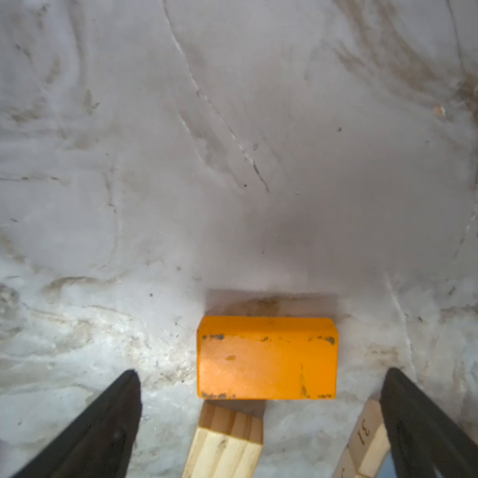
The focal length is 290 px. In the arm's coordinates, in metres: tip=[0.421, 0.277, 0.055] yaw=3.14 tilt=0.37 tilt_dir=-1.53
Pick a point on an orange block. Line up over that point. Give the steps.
Orange block: at (267, 357)
Where the gripper would land: (260, 349)
Error right in the image ≈ 0.003 m
Error up in the image ≈ -0.003 m
Image right, in the arm's axes = (cos(yaw), sin(yaw)) = (cos(3.14), sin(3.14)) = (-1.000, 0.002)
Image up, in the arm's axes = (-sin(yaw), cos(yaw)) = (-0.002, -1.000)
Move = error right × image right + error up × image up = 0.003 × (-1.000, 0.002) + (-0.003) × (-0.002, -1.000) = (-0.003, 0.003) m
New position = tip + move = (0.421, 0.277) + (-0.003, 0.003) = (0.418, 0.280) m
Length of the move = √((-0.003)² + 0.003²) = 0.004 m
Lined up already (within 0.02 m)? 0.004 < 0.02, so yes
